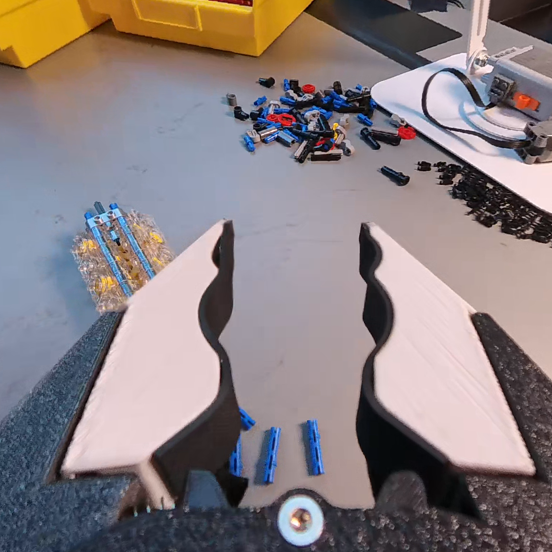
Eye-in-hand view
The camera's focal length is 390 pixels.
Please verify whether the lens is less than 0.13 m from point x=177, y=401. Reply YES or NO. YES.
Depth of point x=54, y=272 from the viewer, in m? Approximately 0.26 m.
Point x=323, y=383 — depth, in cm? Approximately 21 cm.
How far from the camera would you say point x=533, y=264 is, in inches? Approximately 10 in.
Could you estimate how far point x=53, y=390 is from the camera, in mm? Approximately 77 mm.
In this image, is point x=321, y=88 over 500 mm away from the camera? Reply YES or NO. NO.
